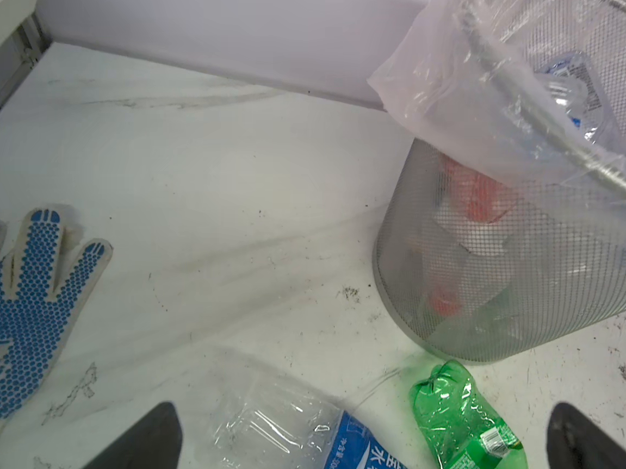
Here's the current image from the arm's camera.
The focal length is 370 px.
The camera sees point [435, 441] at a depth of 12.6 inches.
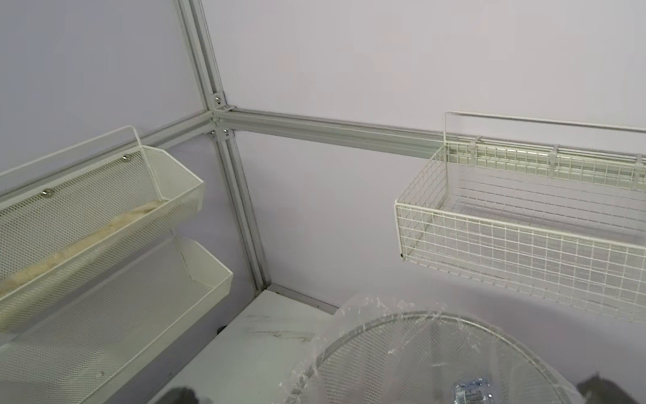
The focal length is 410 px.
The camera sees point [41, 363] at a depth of 26.6 inches.
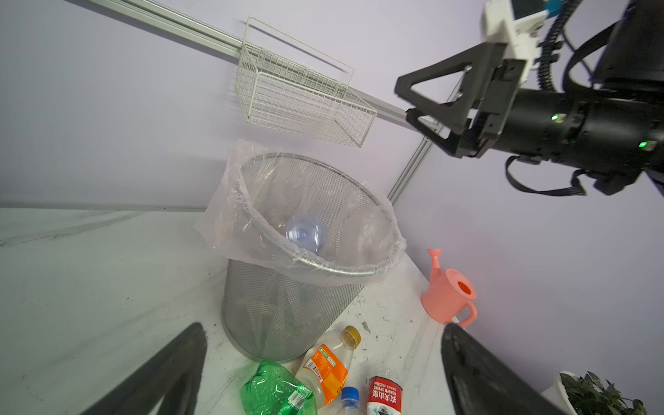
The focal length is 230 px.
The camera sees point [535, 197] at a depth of 24.9 inches.
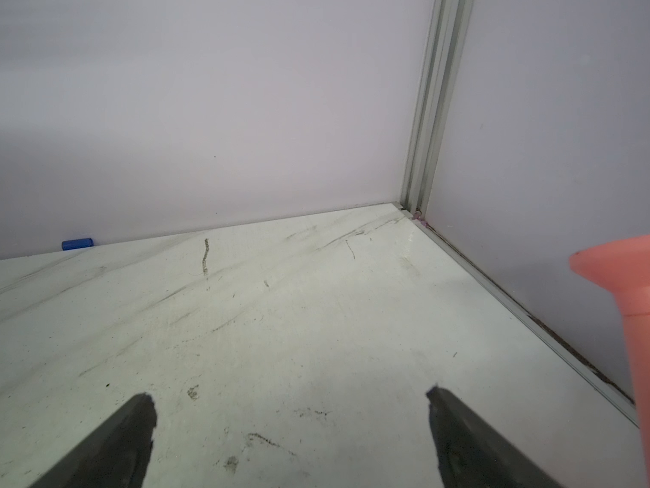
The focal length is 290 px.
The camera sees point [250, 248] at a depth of 13.7 inches.
